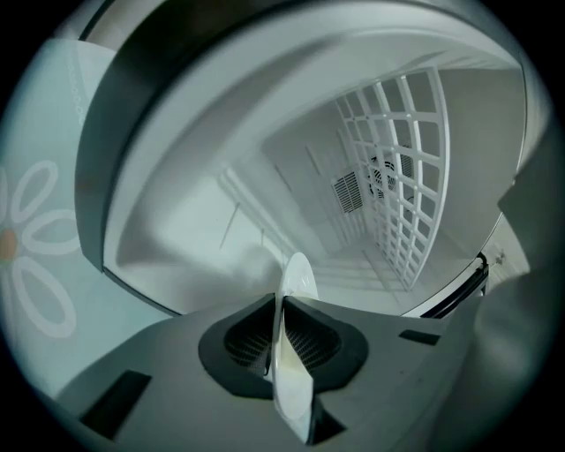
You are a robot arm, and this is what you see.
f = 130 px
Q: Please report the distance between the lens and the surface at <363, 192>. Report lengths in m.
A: 0.255
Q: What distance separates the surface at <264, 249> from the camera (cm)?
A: 21.1
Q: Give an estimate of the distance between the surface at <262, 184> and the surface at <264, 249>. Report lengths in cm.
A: 11.4
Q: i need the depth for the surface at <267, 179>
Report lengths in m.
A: 0.229
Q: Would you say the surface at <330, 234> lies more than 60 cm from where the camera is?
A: no
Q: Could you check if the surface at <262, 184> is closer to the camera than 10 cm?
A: no
